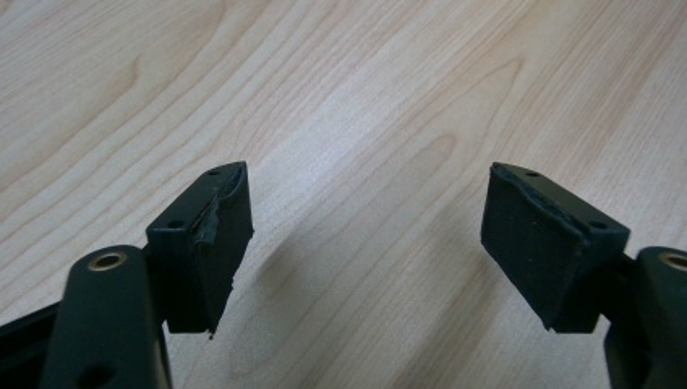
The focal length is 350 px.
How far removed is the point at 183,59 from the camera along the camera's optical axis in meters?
0.154

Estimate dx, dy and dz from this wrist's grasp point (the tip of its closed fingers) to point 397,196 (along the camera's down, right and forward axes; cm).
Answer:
(-0.1, 0.8, 0.6)

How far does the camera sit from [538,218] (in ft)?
0.241

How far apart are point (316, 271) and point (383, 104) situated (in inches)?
2.69

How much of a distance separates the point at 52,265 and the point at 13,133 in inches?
2.59

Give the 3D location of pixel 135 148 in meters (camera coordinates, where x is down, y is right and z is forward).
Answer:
(-0.018, -0.080, 0.134)

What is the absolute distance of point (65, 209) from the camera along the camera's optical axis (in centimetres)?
12.4

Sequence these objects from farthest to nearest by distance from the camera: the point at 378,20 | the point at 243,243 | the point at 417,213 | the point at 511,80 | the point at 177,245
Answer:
the point at 378,20 → the point at 511,80 → the point at 417,213 → the point at 243,243 → the point at 177,245

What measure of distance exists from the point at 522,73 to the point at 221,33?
131 mm

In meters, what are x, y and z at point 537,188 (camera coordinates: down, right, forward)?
(-0.001, 0.043, 0.077)

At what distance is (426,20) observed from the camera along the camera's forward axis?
0.155 meters

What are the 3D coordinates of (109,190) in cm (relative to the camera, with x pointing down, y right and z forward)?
(-0.2, -8.5, 12.6)

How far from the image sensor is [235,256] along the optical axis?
8.8 cm

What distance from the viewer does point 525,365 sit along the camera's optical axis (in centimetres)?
9.3

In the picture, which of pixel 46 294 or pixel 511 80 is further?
pixel 511 80

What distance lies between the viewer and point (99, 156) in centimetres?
13.3

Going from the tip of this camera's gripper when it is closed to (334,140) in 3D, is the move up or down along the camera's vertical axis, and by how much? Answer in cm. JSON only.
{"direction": "up", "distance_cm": 2.2}

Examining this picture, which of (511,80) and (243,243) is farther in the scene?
(511,80)

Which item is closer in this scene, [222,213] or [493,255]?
[222,213]

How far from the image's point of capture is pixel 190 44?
15.8cm

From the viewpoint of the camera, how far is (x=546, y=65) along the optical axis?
0.139 m

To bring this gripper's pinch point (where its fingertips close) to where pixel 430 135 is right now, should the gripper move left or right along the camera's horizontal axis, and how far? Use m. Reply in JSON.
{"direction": "right", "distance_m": 0.022}

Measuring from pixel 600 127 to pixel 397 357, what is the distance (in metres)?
0.107

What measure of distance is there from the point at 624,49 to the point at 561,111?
44 mm

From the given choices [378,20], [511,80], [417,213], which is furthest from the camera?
[378,20]

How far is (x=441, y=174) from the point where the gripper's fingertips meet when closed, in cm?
2.7
